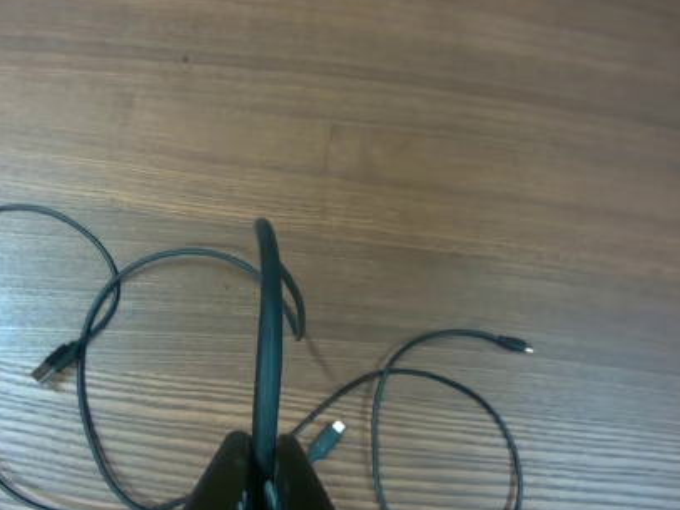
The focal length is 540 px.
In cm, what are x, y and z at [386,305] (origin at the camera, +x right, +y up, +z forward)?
(3.4, -3.9, 42.4)

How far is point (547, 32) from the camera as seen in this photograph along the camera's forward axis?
21.94 inches

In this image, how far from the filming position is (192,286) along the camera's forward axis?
38.8 centimetres

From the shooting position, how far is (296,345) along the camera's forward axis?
1.297 feet

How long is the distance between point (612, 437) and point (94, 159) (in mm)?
452

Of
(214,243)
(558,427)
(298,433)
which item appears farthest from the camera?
(558,427)

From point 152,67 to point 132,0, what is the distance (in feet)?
0.23

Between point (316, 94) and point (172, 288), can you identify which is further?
point (316, 94)

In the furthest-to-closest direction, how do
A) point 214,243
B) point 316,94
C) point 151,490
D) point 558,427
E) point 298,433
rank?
point 316,94 > point 558,427 > point 214,243 > point 298,433 > point 151,490

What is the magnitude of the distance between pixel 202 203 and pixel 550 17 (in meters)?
0.40

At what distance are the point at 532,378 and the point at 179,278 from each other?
280 millimetres

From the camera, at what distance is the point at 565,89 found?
21.25 inches

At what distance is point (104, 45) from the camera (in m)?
0.43

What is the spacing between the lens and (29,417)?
0.33 m

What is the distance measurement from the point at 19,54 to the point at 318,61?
24.8cm

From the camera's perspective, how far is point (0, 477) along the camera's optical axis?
31.6cm

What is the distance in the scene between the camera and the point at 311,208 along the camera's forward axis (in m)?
0.43

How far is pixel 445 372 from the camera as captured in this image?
42.0 centimetres

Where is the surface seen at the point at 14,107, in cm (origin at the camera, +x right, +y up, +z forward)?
(-25.3, 11.5, 39.3)

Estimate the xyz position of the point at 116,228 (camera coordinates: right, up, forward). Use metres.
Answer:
(-0.166, 0.020, 0.386)

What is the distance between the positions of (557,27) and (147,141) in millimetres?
411

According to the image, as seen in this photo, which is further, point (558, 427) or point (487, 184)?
point (487, 184)

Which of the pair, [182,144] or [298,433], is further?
[182,144]
